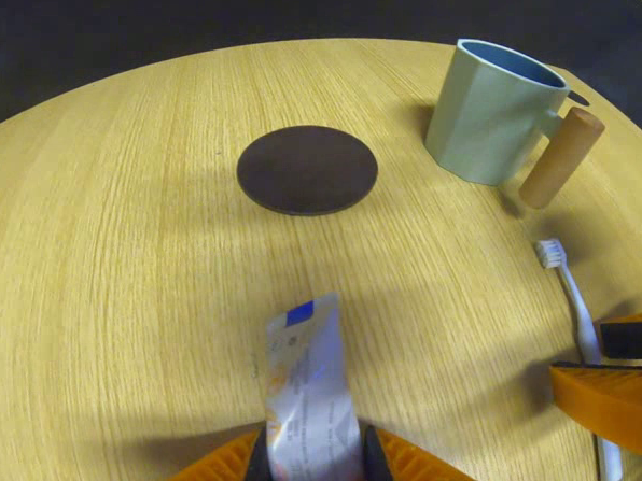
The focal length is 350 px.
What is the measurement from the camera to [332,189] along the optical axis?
212mm

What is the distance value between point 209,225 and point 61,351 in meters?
0.126

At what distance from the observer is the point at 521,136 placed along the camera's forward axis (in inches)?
7.24

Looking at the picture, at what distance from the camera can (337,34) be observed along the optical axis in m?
0.359

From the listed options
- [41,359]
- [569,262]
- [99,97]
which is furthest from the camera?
[99,97]

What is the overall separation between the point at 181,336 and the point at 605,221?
1.085 feet

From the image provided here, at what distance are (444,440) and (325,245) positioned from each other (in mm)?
133

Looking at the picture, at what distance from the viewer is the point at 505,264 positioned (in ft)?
0.621

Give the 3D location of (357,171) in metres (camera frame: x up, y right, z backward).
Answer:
(0.052, 0.024, -0.223)

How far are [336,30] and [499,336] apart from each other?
40.8 cm

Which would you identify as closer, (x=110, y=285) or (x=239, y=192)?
(x=110, y=285)

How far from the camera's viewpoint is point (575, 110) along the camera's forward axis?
0.133 meters

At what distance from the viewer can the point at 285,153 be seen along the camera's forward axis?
23.2 centimetres

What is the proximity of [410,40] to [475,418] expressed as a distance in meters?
0.478

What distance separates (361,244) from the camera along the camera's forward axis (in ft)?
0.632

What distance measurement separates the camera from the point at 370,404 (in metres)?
0.142

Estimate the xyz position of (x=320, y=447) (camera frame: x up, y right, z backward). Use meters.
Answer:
(-0.088, 0.000, -0.108)

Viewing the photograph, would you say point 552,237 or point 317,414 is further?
point 552,237

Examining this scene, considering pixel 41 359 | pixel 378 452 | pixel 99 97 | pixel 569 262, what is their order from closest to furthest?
pixel 378 452, pixel 41 359, pixel 569 262, pixel 99 97

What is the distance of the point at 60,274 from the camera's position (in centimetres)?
17.9

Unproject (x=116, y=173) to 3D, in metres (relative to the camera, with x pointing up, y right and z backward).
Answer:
(0.065, -0.155, -0.230)

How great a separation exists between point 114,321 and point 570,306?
0.274 metres

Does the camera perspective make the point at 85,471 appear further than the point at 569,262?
No
